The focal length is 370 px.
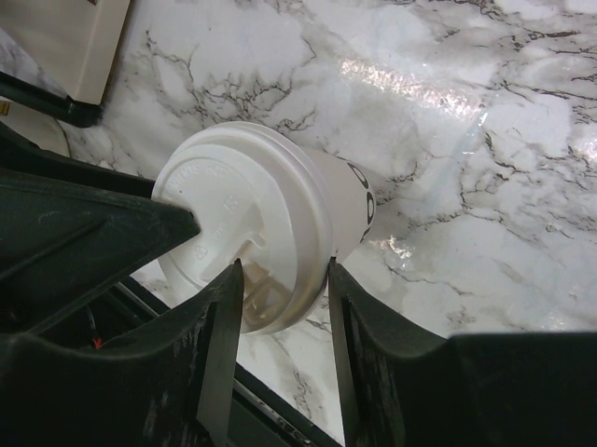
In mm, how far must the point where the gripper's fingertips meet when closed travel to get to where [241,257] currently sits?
20

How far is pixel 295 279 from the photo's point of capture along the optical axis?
0.460 ft

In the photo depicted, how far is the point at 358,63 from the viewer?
22.9 cm

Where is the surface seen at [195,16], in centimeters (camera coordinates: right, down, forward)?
(-8.1, -16.1, 27.9)

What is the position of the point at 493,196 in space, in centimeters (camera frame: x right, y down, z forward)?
(11.0, -1.6, 20.7)

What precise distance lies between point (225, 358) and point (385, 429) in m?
0.062

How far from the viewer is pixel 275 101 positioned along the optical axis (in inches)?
10.24

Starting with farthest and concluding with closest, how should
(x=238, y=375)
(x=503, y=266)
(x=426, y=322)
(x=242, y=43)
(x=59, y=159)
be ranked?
(x=238, y=375) → (x=242, y=43) → (x=426, y=322) → (x=503, y=266) → (x=59, y=159)

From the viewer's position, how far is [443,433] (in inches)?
1.61

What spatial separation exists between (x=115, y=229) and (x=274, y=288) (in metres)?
0.067

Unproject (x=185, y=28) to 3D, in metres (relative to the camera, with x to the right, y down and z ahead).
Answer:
(-0.091, -0.155, 0.285)

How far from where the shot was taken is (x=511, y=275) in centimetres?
20.9

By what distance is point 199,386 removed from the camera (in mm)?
84

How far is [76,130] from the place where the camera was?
36.7cm

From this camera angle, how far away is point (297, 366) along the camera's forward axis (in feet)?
0.951

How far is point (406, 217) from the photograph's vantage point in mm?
232

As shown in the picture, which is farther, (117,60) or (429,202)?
(117,60)

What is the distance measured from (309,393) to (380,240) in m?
0.140

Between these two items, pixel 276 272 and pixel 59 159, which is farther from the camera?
pixel 59 159

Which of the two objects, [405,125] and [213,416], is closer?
[213,416]

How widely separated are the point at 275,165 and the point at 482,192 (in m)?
0.132

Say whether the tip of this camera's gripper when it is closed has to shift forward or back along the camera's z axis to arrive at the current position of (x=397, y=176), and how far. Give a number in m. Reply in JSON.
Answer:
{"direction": "forward", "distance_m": 0.081}

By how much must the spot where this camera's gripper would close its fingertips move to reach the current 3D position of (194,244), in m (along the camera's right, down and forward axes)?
(-0.041, -0.011, 0.011)

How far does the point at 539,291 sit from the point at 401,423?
191mm

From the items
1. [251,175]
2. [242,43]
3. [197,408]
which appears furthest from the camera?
[242,43]

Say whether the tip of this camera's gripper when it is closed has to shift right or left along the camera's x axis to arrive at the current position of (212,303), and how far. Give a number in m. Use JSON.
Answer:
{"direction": "left", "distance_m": 0.019}

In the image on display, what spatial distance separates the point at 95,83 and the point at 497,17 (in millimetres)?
309
